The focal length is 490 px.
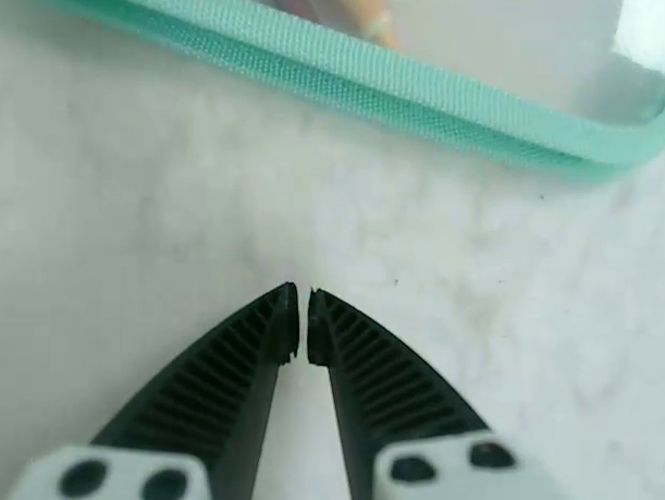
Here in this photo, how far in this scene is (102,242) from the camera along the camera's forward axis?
16.5 centimetres

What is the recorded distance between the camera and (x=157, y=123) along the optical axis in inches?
6.64

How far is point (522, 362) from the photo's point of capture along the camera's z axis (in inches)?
6.86

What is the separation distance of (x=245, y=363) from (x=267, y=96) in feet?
0.331

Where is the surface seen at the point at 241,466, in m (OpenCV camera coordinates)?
(-0.017, 0.041, 0.094)

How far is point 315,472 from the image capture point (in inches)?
6.43

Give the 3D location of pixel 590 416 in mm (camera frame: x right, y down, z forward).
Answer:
(92, 59, 175)

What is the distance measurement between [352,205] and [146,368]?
88 mm

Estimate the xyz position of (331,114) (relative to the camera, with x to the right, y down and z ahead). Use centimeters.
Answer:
(0.0, -4.8, 17.3)

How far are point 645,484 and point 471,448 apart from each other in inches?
5.56

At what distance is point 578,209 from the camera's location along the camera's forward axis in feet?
0.588

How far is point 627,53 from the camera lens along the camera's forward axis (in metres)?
0.184

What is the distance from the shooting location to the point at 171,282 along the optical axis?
0.542 ft

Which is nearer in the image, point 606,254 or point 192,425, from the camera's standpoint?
point 192,425

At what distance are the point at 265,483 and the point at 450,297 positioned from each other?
8.8 centimetres

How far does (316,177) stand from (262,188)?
19mm

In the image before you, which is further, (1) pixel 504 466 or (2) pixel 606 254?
(2) pixel 606 254

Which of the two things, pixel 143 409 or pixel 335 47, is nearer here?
pixel 143 409

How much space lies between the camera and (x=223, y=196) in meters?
0.168

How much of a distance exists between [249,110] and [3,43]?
8.7 centimetres

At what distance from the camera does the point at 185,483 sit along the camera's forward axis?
7.2 centimetres
